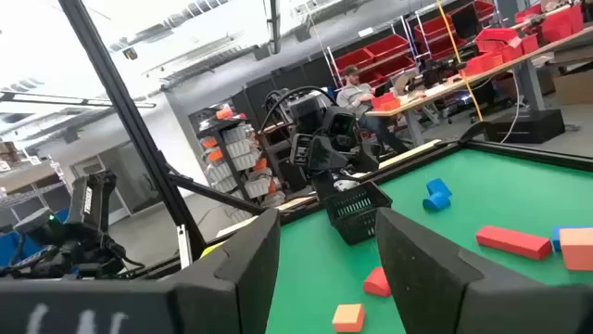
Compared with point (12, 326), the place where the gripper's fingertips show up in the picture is higher.
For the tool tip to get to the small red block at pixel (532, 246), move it 248 millimetres right, 140 millimetres down and 182 millimetres forward.
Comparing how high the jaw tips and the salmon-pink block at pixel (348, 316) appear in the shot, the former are higher.
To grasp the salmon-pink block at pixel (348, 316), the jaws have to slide right.
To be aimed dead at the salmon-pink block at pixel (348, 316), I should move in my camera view down.
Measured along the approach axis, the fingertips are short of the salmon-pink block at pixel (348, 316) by 164 millimetres.
